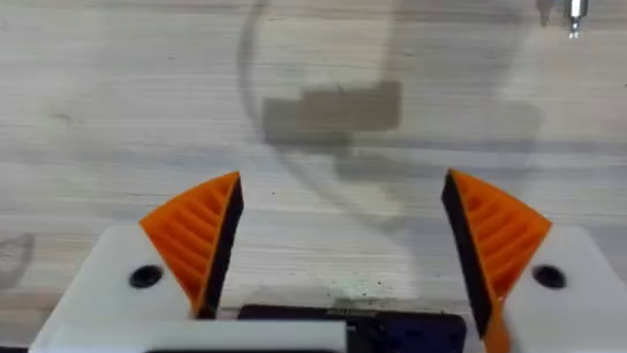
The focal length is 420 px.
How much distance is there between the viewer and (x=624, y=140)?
0.950ft

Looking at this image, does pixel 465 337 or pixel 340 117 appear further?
pixel 465 337

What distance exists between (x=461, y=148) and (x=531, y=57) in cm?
7.6

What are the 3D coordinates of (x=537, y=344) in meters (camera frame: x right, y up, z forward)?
(0.047, -0.035, 0.086)

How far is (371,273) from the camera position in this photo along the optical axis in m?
0.36

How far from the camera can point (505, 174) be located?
309 mm

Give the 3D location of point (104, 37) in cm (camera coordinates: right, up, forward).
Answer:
(-14.1, 9.4, 29.2)

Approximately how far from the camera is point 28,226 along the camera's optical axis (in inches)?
14.44

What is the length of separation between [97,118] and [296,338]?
27.3 centimetres

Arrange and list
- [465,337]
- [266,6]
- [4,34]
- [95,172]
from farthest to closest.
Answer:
[465,337], [95,172], [4,34], [266,6]

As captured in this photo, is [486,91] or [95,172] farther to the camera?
[95,172]

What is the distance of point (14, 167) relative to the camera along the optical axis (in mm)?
343

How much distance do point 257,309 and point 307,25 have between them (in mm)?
246

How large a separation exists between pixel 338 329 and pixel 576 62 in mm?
260

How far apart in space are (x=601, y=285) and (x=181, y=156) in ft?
0.94

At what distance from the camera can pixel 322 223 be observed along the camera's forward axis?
1.117ft

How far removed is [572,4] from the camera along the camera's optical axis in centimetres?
23.6

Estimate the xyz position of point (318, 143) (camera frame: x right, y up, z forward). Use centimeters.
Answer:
(0.4, 2.4, 31.1)

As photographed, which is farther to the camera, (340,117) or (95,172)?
(95,172)

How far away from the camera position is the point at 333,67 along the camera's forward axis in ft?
0.94

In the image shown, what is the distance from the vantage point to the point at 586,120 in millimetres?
286

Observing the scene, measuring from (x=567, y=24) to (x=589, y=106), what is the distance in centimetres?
6.1

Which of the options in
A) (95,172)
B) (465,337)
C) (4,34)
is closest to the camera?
(4,34)
